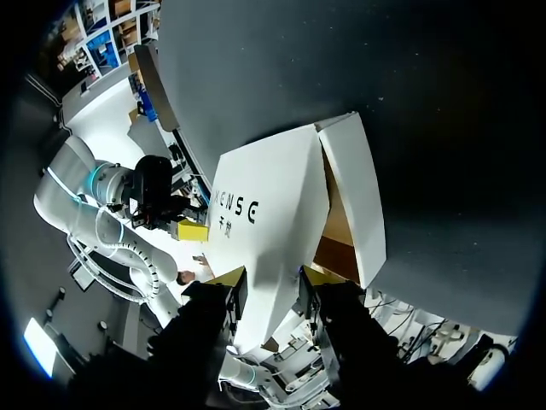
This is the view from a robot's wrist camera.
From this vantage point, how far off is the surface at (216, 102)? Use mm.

The depth is 248 mm.

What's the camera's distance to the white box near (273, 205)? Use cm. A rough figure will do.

12 cm, roughly.

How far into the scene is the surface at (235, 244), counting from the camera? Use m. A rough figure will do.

Around 0.16 m.

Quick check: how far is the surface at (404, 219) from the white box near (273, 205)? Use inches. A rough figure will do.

Close to 4 in.

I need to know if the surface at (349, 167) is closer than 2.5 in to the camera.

no

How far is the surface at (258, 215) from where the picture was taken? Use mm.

135 mm, roughly.

